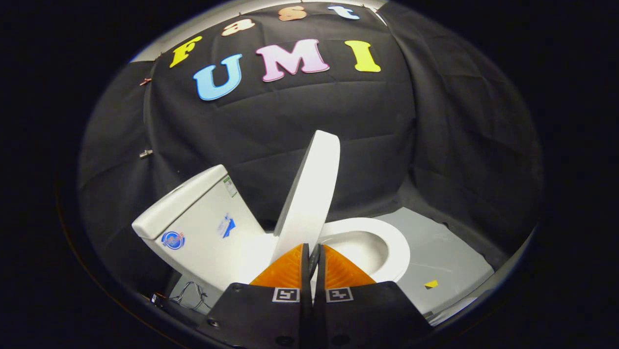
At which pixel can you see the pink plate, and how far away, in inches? I don't see a pink plate.
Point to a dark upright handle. I don't see a dark upright handle.
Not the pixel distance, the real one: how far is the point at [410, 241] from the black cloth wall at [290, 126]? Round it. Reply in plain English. That's roughly 35 inches.
